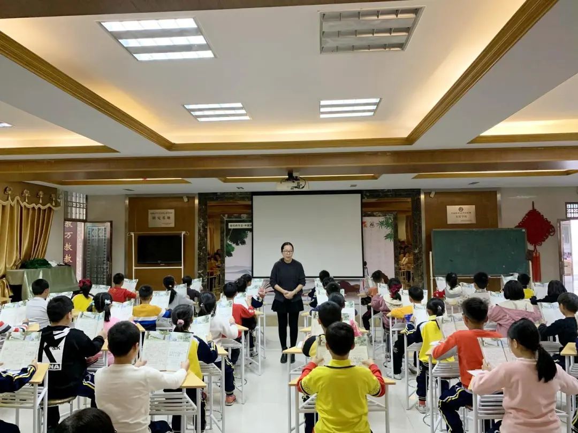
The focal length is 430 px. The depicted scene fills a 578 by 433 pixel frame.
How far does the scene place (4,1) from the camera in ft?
5.85

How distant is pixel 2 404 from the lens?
2617 mm

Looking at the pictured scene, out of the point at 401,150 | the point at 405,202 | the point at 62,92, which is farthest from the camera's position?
the point at 405,202

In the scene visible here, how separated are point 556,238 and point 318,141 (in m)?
6.51

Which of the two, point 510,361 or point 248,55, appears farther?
point 248,55

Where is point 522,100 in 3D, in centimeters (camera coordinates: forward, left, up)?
(339, -186, 93)

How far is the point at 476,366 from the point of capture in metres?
2.56

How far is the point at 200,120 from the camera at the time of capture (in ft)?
15.3

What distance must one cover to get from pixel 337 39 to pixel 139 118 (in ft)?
8.48

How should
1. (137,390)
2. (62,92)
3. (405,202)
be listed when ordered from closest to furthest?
(137,390), (62,92), (405,202)

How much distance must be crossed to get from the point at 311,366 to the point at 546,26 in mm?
2147

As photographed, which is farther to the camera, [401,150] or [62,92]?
[401,150]

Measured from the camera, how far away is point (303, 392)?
2.13 m

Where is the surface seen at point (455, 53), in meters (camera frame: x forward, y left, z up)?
(3.09, -1.20, 1.18)

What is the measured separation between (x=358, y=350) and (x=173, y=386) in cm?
99

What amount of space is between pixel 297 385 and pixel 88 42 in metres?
2.53

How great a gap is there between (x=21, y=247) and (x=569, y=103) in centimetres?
808

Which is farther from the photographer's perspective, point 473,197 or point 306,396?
point 473,197

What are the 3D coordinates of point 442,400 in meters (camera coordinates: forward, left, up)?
(2.64, -0.95, -1.14)

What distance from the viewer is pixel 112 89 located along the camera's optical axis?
12.1ft

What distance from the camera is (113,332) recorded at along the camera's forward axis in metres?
2.05

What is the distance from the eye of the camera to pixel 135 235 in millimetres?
9328

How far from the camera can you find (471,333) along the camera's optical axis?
2.59 metres
